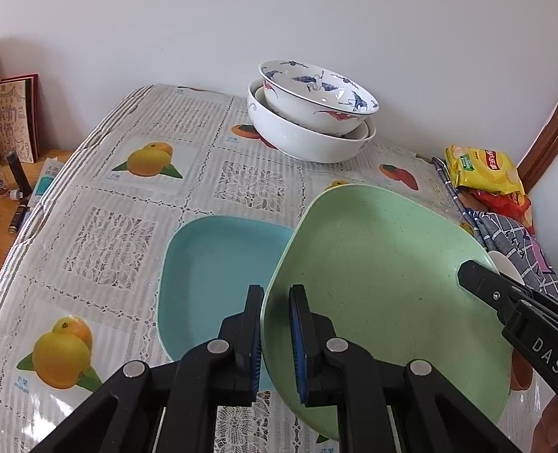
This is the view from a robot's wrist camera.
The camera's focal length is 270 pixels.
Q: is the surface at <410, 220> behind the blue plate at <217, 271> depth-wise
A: No.
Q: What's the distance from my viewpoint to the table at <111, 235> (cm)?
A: 22.5cm.
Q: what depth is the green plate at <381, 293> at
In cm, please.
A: 14.9cm.
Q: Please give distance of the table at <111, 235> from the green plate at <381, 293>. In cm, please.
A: 23.4cm.
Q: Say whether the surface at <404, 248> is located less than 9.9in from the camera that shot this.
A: Yes.
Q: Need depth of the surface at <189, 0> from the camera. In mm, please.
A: 325mm.
